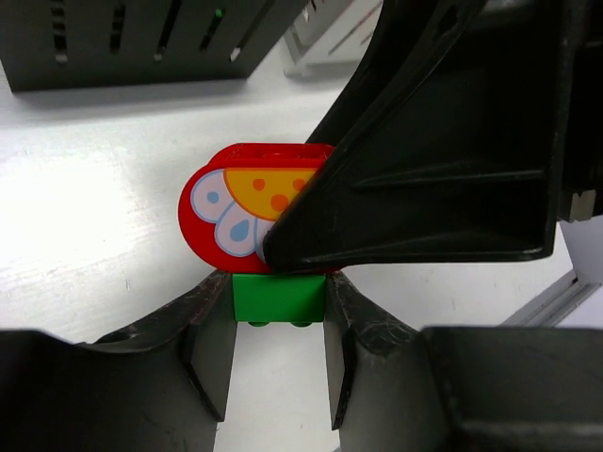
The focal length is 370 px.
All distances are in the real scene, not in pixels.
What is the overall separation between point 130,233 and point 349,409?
0.247 meters

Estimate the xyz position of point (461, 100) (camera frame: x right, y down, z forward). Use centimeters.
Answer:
(4.3, -3.4, 9.5)

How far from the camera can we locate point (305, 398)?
33.0 centimetres

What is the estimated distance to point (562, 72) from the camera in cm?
8.2

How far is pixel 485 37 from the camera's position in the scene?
0.088 metres

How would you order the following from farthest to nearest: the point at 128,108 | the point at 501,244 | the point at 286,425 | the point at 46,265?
the point at 286,425 > the point at 128,108 > the point at 46,265 > the point at 501,244

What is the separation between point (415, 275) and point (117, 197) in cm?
31.7

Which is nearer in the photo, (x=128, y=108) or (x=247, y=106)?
(x=128, y=108)

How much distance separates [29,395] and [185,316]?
0.051m

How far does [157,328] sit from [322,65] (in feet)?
1.269

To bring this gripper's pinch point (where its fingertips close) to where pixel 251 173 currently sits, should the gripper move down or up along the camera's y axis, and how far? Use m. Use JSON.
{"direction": "up", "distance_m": 0.033}

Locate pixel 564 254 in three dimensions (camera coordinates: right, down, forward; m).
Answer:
(0.448, 0.042, 0.606)

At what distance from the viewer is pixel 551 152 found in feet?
0.291

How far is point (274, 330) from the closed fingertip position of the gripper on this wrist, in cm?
19.1

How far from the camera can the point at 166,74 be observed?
0.978ft

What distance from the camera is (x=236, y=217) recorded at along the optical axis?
114 millimetres

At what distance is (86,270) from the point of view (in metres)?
0.261

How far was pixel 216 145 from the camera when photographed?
32.6 centimetres

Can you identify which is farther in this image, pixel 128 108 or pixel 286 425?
pixel 286 425

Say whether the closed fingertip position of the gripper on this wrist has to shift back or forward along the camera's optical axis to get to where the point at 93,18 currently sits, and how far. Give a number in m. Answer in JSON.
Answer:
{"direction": "forward", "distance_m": 0.059}

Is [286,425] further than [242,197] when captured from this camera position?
Yes

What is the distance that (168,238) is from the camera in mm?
293

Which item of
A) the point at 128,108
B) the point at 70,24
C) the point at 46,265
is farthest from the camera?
the point at 128,108

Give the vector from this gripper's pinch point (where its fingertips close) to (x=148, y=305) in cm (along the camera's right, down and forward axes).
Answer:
(-10.5, 4.1, 12.8)

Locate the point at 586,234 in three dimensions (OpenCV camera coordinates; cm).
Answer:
(49.8, 0.8, 62.3)

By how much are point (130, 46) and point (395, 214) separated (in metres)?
0.228

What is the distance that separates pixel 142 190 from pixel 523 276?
524 millimetres
